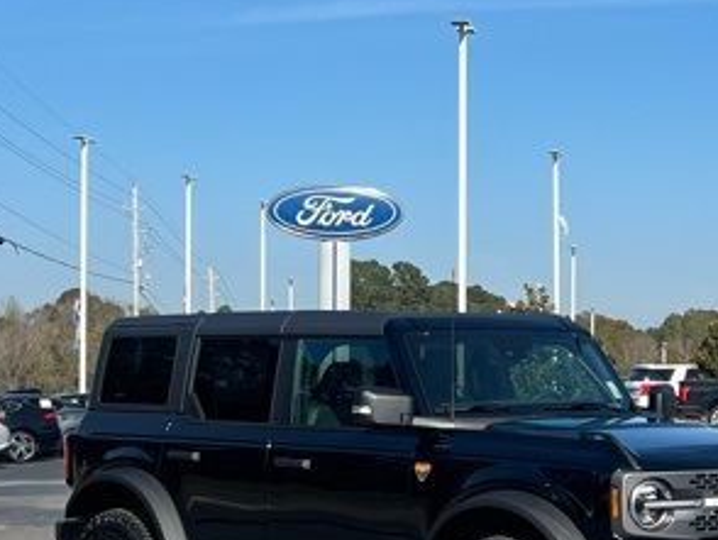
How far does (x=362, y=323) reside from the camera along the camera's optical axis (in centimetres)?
1003

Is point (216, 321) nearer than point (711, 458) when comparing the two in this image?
No

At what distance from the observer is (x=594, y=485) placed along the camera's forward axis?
844cm

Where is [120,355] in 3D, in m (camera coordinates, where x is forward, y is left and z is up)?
(11.41, 1.51, -0.55)

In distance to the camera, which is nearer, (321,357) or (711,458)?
(711,458)

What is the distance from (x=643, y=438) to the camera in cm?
879

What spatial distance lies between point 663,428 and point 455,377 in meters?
1.21

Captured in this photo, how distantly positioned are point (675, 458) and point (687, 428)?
2.57 feet

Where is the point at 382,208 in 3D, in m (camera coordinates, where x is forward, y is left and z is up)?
(28.37, -0.37, 0.98)

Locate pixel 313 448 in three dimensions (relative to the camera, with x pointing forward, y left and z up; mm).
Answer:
(9886, 251, -996)

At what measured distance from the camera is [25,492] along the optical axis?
2721cm

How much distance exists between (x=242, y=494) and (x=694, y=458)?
9.49 feet

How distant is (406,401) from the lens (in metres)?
9.22

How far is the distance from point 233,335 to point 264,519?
4.05 feet

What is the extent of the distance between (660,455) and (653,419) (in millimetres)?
1536

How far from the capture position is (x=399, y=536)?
9.37 m

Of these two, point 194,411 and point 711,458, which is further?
point 194,411

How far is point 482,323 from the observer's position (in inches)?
398

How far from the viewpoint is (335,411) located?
10.00m

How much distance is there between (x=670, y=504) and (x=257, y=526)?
2.76m

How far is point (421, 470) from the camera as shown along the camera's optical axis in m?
9.25
